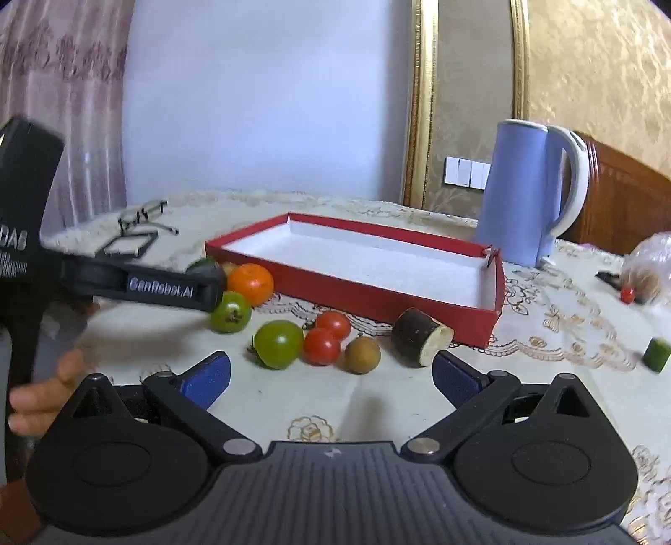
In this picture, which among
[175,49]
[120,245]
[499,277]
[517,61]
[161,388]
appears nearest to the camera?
[161,388]

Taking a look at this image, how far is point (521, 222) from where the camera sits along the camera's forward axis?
42.1 cm

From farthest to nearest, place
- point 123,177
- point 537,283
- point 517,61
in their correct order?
point 123,177 → point 517,61 → point 537,283

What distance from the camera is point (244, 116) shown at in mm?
1033

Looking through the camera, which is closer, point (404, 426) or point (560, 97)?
point (404, 426)

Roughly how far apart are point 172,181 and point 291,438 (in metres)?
1.296

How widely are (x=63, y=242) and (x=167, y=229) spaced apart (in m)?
0.246

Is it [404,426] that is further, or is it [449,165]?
[449,165]

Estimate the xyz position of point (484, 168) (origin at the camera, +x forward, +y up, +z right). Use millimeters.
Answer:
(901, 365, 503)

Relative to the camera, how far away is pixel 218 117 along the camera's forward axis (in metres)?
1.041

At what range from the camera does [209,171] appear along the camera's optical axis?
1130 millimetres

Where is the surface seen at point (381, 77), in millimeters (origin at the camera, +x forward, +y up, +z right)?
(917, 702, 173)

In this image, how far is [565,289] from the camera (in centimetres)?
35.6

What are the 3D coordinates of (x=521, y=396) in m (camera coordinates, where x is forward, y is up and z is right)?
(0.078, -0.035, 0.057)

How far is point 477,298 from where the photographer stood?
1.048ft

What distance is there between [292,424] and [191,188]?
1228 mm

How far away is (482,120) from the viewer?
845 millimetres

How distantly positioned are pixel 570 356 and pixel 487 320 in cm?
10.4

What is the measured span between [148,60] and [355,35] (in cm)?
89.9

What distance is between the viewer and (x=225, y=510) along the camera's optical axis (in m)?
0.038

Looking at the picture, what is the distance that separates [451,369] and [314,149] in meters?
1.071

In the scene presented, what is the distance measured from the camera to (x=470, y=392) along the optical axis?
9.4cm

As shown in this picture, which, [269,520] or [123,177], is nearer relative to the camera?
[269,520]
